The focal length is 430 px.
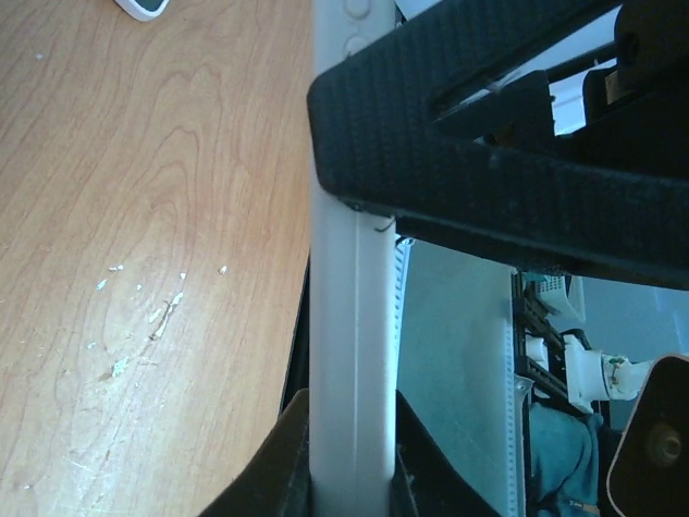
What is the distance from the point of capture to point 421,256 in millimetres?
539

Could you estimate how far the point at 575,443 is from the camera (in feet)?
2.937

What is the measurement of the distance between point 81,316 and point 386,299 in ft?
0.726

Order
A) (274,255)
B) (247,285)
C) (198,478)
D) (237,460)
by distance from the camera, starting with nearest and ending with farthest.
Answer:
(198,478)
(237,460)
(247,285)
(274,255)

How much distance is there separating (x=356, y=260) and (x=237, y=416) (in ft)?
0.872

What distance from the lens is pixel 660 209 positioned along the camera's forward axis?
0.047 m

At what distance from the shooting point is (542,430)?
2.700ft

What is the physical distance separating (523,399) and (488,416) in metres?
0.152

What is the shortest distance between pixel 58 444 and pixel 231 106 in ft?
0.825

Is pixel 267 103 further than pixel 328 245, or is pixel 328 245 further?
pixel 267 103

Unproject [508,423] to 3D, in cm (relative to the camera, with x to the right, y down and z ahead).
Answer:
(26.7, 26.9, 69.0)

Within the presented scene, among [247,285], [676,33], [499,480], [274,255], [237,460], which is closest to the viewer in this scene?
[676,33]

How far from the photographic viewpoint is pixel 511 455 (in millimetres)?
675

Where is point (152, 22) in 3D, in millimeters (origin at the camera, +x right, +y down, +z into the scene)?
(-131, -162, 288)

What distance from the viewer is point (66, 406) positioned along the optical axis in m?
0.212

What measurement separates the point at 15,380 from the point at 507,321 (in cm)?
72.9

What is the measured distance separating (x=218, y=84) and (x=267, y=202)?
3.84 inches

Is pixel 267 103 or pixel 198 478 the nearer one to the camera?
pixel 198 478

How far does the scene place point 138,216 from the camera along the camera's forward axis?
0.258 meters

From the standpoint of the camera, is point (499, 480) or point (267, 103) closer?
point (267, 103)

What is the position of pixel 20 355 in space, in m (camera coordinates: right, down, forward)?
(-0.155, 0.046, 0.200)

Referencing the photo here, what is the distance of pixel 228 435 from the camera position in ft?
0.922

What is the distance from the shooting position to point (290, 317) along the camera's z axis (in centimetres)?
34.5
